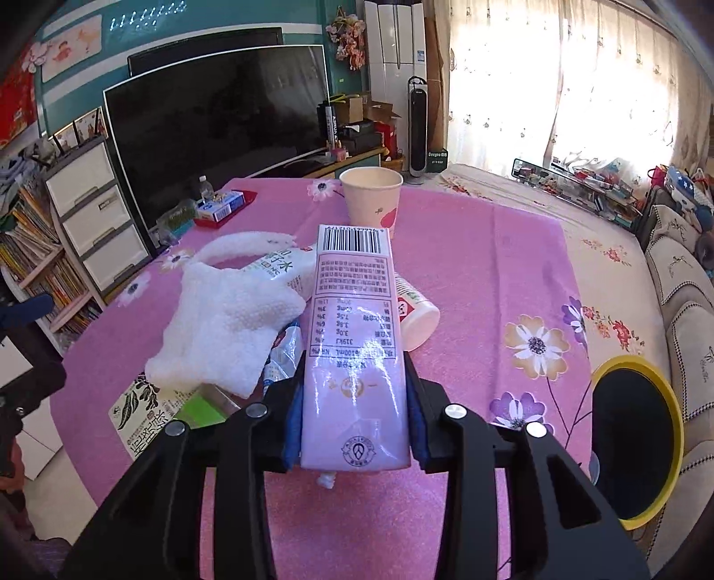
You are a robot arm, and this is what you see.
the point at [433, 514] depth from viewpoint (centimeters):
12.7
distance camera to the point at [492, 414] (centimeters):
17.3
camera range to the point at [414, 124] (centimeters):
193.6
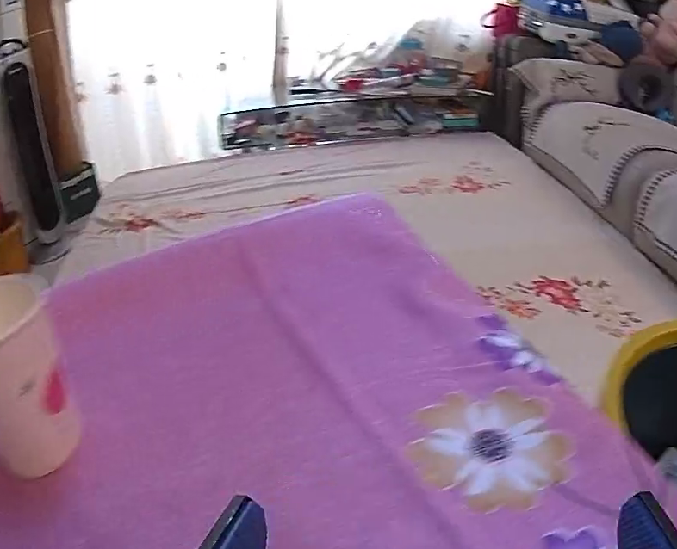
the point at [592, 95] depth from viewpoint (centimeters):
184.2
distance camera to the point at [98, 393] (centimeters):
26.9
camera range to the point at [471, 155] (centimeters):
211.2
